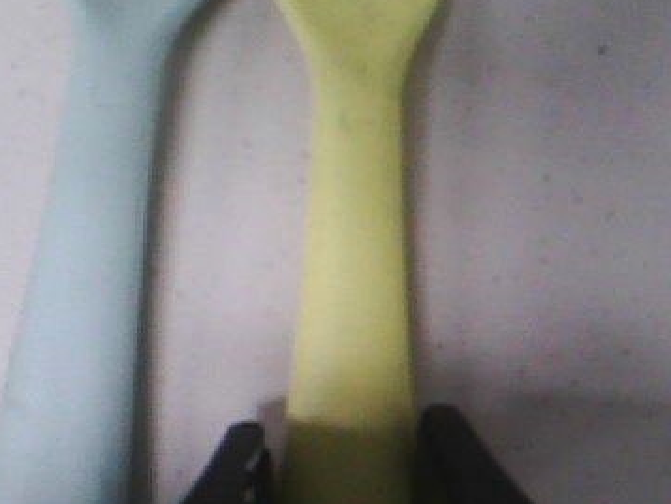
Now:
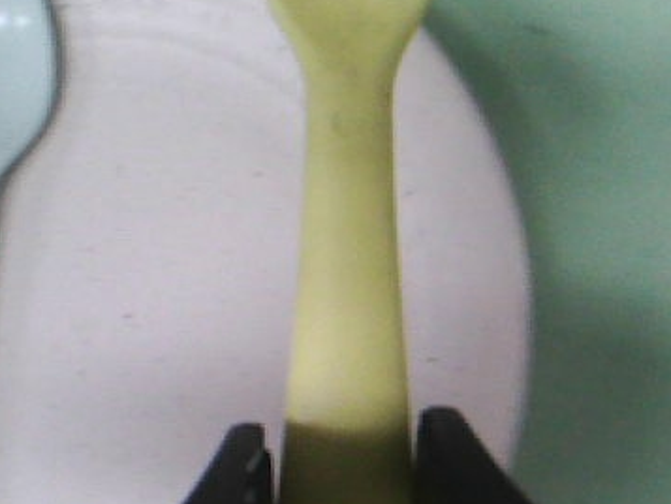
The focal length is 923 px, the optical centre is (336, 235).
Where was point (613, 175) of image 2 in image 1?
out of view
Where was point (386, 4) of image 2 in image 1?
moved
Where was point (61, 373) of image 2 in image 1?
[274, 350]
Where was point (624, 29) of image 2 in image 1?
out of view
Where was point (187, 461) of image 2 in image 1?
out of view
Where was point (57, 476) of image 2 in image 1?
out of view
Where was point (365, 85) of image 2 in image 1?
moved
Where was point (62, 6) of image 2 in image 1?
out of view
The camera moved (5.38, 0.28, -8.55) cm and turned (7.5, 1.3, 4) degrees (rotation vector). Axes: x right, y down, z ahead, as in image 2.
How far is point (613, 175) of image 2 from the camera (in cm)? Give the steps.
Match in image 1: out of view, so can't triangulate
Depth ≈ 22.6 cm
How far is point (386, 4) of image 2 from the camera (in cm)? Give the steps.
Match in image 1: it moved, so can't triangulate
Depth ≈ 13.2 cm
